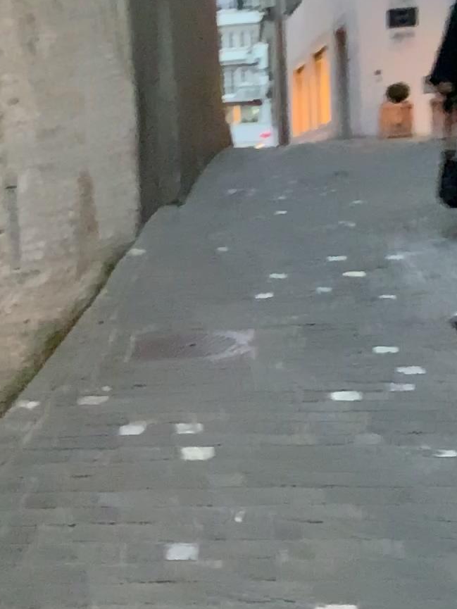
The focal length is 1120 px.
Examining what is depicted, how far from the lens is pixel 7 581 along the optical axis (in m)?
2.58

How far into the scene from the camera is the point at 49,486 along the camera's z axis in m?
3.16

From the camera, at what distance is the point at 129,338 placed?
15.7ft

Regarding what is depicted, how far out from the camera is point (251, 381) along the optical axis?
4.10m

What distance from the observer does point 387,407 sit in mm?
3777

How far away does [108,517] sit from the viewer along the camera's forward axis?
2936 millimetres

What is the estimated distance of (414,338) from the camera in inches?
181
